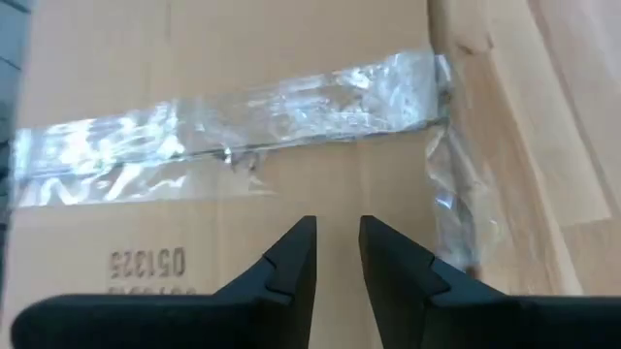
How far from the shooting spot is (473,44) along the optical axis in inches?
5.19

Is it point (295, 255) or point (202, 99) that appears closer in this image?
point (295, 255)

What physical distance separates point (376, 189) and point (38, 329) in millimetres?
100

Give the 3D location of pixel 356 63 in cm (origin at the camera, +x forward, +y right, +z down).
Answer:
(12.6, 1.7, -4.6)

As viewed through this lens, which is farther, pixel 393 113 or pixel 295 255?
pixel 393 113

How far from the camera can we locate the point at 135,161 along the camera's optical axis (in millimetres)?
149

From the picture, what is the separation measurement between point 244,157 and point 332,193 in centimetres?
4.1

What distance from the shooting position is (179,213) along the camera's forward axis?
13.8cm

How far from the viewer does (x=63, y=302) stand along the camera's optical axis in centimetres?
3.5

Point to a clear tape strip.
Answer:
(243, 126)

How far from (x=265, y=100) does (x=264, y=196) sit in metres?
0.041

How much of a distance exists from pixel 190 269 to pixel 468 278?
0.354 ft

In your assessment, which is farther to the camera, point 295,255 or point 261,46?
point 261,46

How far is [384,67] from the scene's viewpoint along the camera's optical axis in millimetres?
123

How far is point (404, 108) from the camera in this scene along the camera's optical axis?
0.119 metres

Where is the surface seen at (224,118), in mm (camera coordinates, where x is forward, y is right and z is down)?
(139, -39, -26)

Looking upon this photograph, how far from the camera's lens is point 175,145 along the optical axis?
14.4cm

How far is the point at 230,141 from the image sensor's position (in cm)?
13.6
